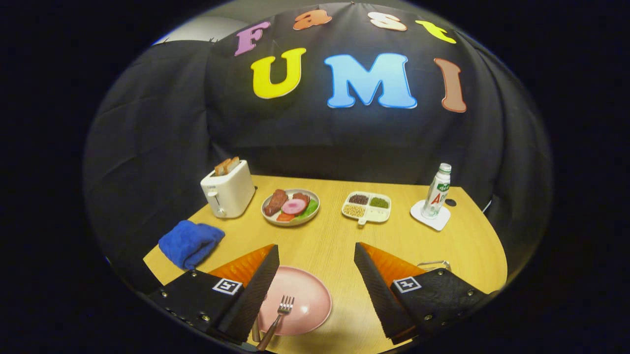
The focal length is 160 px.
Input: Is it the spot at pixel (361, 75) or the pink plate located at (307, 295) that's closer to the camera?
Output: The pink plate located at (307, 295)
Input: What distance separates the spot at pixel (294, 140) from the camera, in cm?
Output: Approx. 69 cm
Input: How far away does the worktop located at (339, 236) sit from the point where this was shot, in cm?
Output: Approx. 40 cm
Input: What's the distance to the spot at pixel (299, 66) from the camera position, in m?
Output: Approx. 0.51 m
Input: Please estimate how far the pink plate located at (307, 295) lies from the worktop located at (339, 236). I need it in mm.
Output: Approx. 203 mm
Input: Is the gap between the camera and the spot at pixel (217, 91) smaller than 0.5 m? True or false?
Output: False
